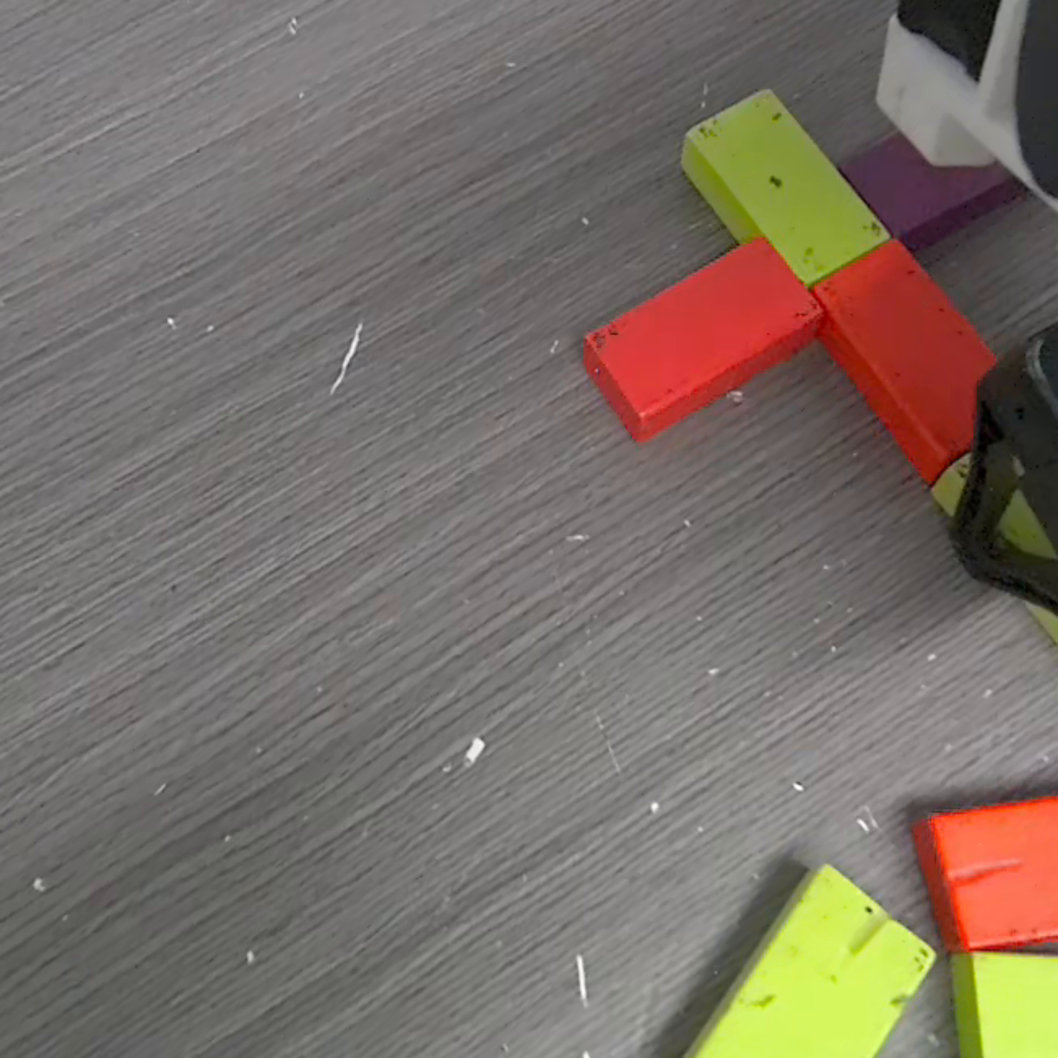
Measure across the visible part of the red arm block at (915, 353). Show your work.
Real span ≈ 3.3 cm
Opposite edges: (861, 392), (963, 319)
Span in the image = √((963 − 861)² + (392 − 319)²) = 125 px
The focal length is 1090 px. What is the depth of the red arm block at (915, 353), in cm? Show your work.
Distance = focal length × real span ÷ span in the image = 1090 × 3.3 ÷ 125 = 28.8 cm
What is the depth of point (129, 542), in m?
0.307
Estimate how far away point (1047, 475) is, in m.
0.199
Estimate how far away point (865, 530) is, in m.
0.291
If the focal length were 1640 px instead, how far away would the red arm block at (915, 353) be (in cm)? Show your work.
Distance = focal length × real span ÷ span in the image = 1640 × 3.3 ÷ 125 = 43.3 cm
